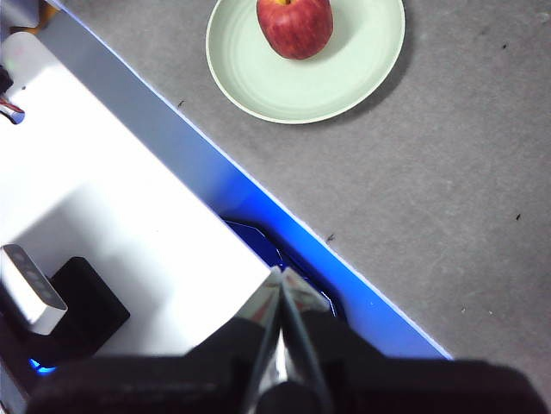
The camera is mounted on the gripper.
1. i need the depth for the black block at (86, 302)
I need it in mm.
About 385 mm from the camera.
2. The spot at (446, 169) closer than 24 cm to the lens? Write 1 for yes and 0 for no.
0
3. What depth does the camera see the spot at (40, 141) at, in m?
0.444 m or so.
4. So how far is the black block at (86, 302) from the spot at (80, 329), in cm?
That's roughly 2.6 cm.
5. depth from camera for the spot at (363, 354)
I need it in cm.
Roughly 8.0 cm from the viewpoint.
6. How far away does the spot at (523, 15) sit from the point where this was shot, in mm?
Depth: 378 mm.
